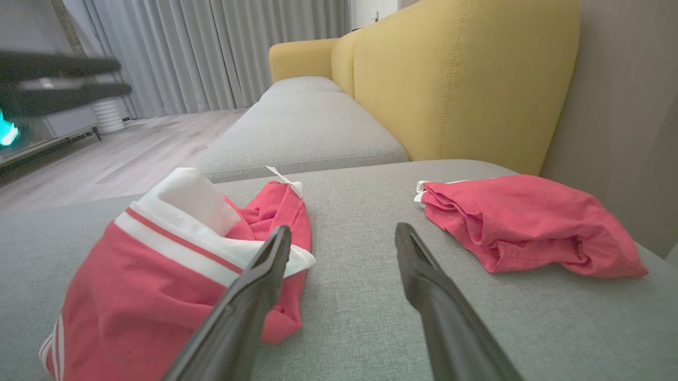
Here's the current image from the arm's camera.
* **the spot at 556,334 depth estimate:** 18cm
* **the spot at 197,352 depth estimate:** 6cm
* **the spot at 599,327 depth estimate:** 18cm
